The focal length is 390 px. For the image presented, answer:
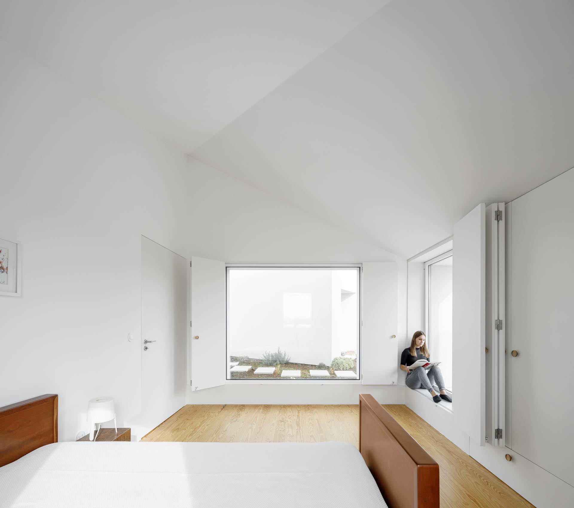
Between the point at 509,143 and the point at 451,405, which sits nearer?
the point at 509,143

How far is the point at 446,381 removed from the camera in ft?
14.6

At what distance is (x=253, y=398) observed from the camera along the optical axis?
17.1 feet

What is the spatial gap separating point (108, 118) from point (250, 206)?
2.36 meters

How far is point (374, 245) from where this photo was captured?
5.38 metres

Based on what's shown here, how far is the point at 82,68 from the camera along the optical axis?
9.12 feet

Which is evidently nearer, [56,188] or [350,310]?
[56,188]

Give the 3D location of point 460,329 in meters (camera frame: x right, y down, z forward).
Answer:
(1.43, 0.62, 3.25)

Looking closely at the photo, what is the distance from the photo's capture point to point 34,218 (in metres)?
2.46

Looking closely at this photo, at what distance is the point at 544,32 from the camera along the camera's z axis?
1561 mm

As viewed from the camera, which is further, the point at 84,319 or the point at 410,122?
the point at 84,319

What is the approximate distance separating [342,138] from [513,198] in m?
1.31

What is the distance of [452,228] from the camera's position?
3582mm

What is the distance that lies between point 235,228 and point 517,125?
3.88 m

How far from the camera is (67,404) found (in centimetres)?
266

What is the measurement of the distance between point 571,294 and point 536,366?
1.85 feet

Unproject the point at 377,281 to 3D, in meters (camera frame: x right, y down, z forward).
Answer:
(1.22, 0.38, 5.28)

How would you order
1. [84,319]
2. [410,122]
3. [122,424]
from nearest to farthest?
[410,122] < [84,319] < [122,424]

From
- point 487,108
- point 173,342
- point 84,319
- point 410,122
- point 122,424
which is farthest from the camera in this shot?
point 173,342

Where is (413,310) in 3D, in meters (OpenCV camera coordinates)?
(1.71, 0.76, 5.29)

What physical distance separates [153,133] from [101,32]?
1882 mm

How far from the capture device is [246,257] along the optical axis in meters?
5.39

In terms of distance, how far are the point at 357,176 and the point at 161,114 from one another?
194 cm
